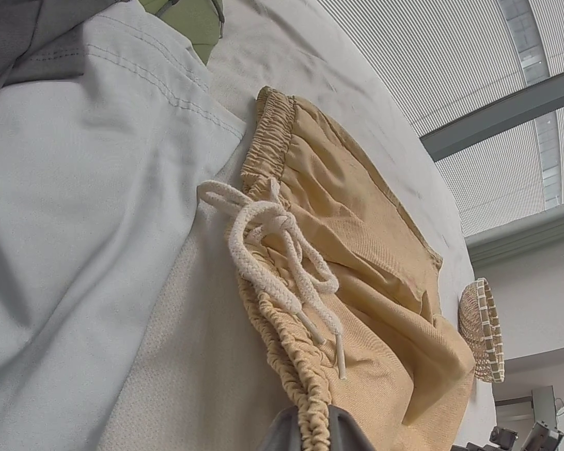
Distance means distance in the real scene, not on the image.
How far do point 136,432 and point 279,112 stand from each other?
24.0 cm

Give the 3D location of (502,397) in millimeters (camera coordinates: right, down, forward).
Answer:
(1838, 1370, 1480)

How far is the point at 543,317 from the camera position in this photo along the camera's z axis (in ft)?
4.047

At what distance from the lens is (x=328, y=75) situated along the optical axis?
1.452 ft

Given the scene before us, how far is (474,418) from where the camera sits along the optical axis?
427 mm

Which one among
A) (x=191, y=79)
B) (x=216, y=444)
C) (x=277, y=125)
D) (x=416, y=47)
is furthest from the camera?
(x=416, y=47)

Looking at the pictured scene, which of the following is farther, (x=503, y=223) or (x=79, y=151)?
(x=503, y=223)

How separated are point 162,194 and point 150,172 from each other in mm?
14

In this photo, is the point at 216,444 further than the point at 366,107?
No

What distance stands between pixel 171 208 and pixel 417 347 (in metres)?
0.210

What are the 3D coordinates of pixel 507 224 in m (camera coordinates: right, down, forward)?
(1.516, -0.062, 1.452)

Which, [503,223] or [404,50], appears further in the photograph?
[503,223]

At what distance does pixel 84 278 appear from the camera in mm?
94

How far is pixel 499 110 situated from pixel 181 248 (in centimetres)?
158.0

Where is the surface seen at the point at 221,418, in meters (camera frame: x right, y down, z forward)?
(-0.034, 0.100, 0.118)

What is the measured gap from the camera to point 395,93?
1181mm

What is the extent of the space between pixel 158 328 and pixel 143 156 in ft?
0.287

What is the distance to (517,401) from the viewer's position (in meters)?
1.375

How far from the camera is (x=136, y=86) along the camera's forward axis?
5.28 inches

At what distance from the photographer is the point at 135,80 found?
0.438 feet

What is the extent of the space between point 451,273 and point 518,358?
150.9cm

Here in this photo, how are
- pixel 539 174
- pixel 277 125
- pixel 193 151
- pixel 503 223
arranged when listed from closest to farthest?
pixel 193 151 < pixel 277 125 < pixel 539 174 < pixel 503 223

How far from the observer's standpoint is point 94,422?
7.2 cm
